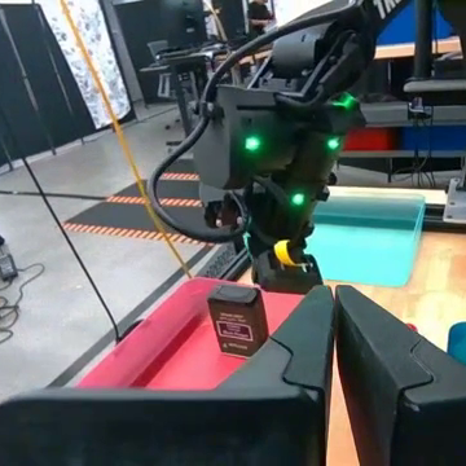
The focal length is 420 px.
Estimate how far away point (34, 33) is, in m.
5.09
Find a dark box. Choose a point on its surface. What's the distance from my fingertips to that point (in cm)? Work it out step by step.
Where the fingertips would meet: at (331, 310), depth ≈ 11.0 cm
Dark box: at (234, 302), depth ≈ 46.0 cm
Ahead = object depth - fingertip depth = 46.0 - 11.0 = 35.0 cm
Right of the fingertips ≈ -7.3 cm
Down from the fingertips ≈ 5.2 cm
Total distance = sqrt(ahead^2 + right^2 + down^2) = sqrt(35.0^2 + (-7.3)^2 + 5.2^2) = 36.1 cm
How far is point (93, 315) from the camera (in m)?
2.14
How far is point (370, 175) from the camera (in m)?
3.04
